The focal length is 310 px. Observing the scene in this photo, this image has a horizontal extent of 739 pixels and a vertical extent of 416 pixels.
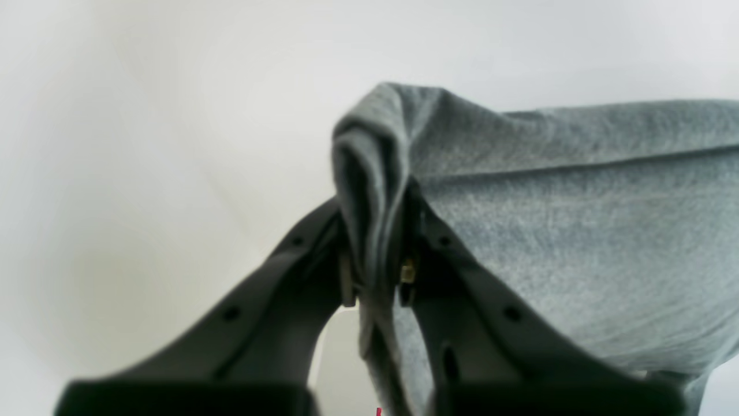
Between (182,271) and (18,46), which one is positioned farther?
(182,271)

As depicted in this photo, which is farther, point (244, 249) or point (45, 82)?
point (244, 249)

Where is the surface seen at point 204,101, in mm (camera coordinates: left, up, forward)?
(321, 205, 586)

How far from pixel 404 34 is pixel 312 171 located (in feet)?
1.021

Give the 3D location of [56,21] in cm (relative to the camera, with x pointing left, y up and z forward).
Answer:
(47.9, 28.5, 45.8)

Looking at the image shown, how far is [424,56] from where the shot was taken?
517 mm

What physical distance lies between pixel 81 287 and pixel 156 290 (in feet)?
0.378

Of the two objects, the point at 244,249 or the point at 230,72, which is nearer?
the point at 230,72

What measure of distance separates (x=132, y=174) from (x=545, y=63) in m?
0.716

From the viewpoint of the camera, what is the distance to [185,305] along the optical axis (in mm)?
612

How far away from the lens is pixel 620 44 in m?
0.470

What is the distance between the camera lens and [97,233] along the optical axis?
0.485 m

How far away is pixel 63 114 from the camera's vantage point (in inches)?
17.99

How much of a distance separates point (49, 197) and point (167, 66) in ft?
0.919

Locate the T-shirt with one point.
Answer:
(578, 232)

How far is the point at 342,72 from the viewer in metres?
0.543

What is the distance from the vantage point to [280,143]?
628 mm

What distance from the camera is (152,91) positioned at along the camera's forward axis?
0.577 m
